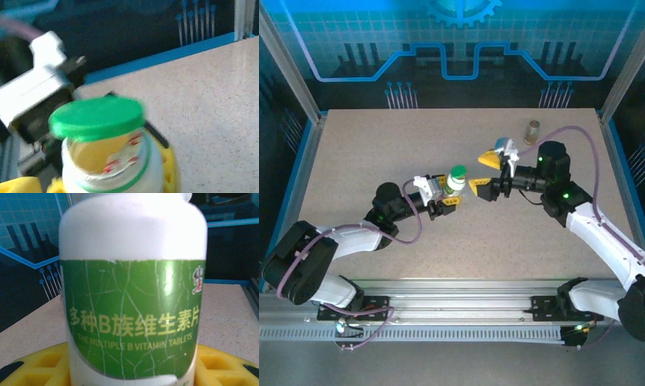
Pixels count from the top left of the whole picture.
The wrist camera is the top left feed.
I need the approach-axis distance from the fingertips to the green cap seen at (105, 117). In metres, please.
Answer: 0.022 m.
State the distance between the gripper fingertips and the torn seal seen at (121, 160).
a: 0.013 m
b: 0.049 m
c: 0.025 m
Answer: c
I'm trying to aim at the green cap seen at (105, 117) — tell me the sideways and up/down shift. In metres, please.
Answer: 0.017 m left; 0.015 m up.
